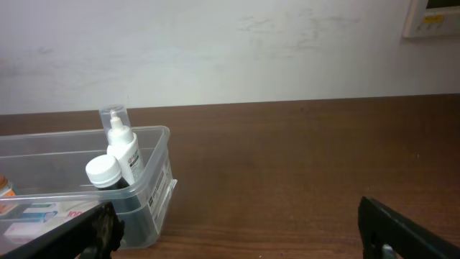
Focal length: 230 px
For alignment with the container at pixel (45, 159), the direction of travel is left.
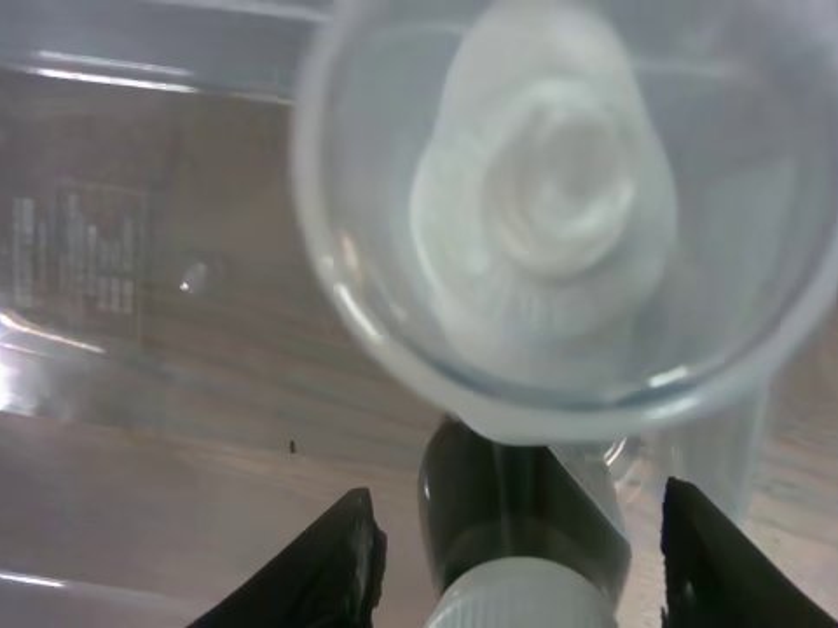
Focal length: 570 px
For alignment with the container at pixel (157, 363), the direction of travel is left.
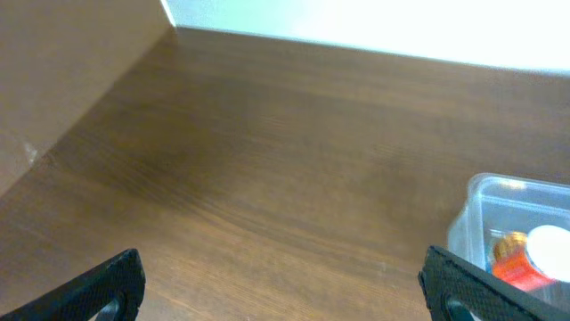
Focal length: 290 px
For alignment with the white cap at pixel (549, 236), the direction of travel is right.
